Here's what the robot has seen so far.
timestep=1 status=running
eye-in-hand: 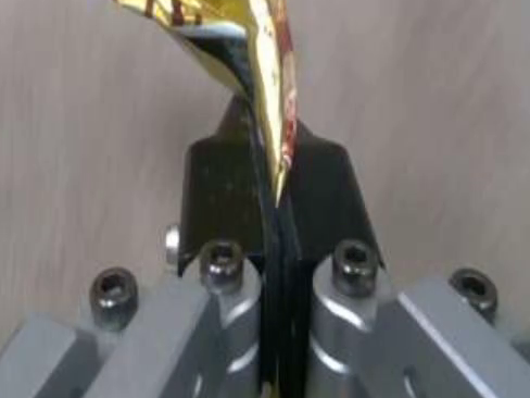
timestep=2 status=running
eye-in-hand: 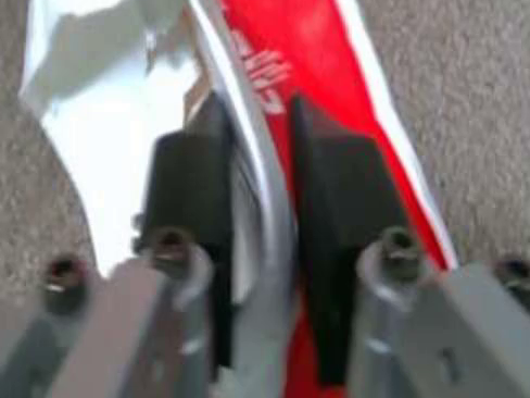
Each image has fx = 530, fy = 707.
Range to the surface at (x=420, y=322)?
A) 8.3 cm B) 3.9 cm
A) 8.3 cm

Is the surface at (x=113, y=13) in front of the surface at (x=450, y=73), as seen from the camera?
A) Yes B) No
A) Yes

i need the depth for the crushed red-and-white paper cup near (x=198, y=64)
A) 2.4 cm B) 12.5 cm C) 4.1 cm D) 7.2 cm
B) 12.5 cm

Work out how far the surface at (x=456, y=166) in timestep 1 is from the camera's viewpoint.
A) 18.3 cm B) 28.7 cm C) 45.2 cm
B) 28.7 cm

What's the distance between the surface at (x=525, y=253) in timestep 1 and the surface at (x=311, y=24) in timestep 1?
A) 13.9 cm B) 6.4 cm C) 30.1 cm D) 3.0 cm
A) 13.9 cm

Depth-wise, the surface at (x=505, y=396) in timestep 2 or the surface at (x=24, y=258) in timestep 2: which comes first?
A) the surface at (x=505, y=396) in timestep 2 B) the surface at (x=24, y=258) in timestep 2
A) the surface at (x=505, y=396) in timestep 2

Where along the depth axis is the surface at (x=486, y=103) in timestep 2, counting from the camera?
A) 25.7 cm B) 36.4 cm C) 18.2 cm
C) 18.2 cm

